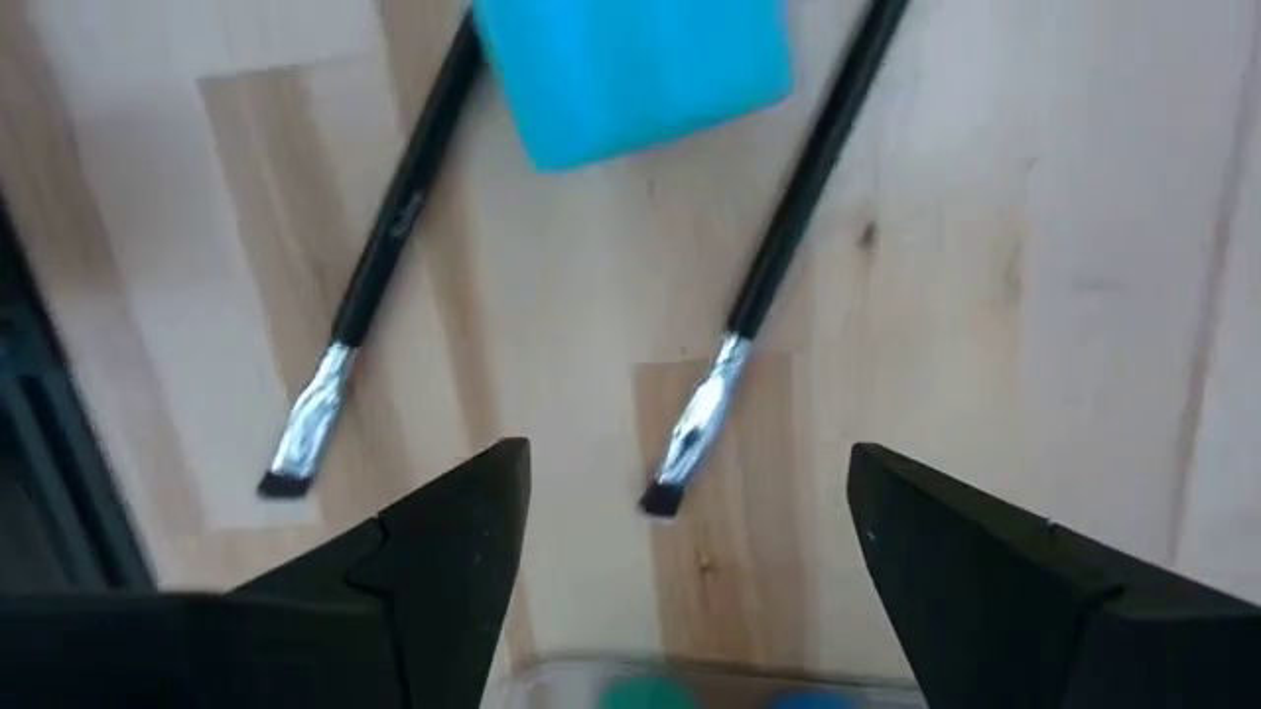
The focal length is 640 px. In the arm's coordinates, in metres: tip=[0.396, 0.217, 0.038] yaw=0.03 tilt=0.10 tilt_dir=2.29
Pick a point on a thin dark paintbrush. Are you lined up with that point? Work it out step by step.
Thin dark paintbrush: at (698, 426)
Where the gripper would land: (687, 382)
Offset right in the picture: about 0.003 m
Offset up in the picture: about -0.010 m
Picture right, in the arm's axes = (cos(yaw), sin(yaw)) = (cos(0.03), sin(0.03)) = (1.000, 0.030)
Picture up, in the arm's axes = (-sin(yaw), cos(yaw)) = (-0.030, 1.000)
Move = offset right * picture right + offset up * picture up = 0.003 * (1.000, 0.030) + (-0.010) * (-0.030, 1.000) = (0.003, -0.010) m
New position = tip + move = (0.396, 0.217) + (0.003, -0.010) = (0.399, 0.207) m
Distance to move = sqrt(0.003^2 + (-0.010)^2) = 0.010 m
Lined up (within 0.02 m)? 0.010 < 0.02, so yes
